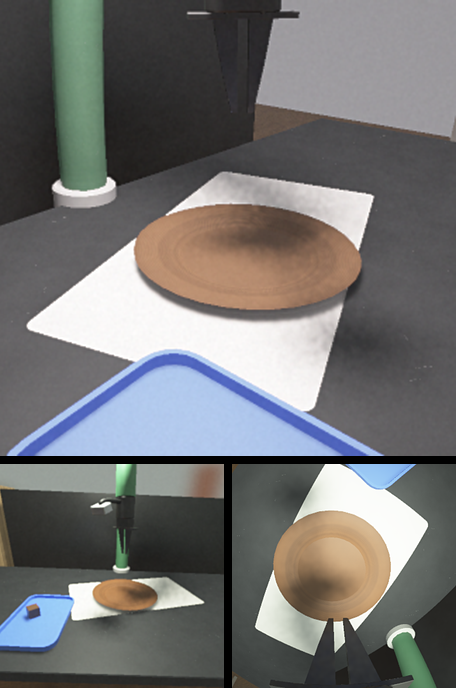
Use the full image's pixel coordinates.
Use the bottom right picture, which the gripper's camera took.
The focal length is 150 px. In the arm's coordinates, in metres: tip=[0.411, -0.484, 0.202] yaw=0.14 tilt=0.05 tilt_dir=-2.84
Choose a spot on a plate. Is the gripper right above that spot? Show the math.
Plate: at (331, 565)
Where the gripper would land: (338, 571)
Offset right in the image ≈ -0.013 m
Offset up in the image ≈ 0.013 m
Image right, in the arm's axes = (cos(yaw), sin(yaw)) = (cos(0.14), sin(0.14)) = (0.990, 0.140)
Image up, in the arm's axes = (-sin(yaw), cos(yaw)) = (-0.140, 0.990)
Move = offset right × image right + offset up × image up = -0.013 × (0.990, 0.140) + 0.013 × (-0.140, 0.990) = (-0.015, 0.011) m
Target = tip + move = (0.411, -0.484) + (-0.015, 0.011) = (0.396, -0.473) m
Length of the move = √((-0.015)² + 0.011²) = 0.019 m
Lined up (within 0.02 m)? 0.019 < 0.02, so yes
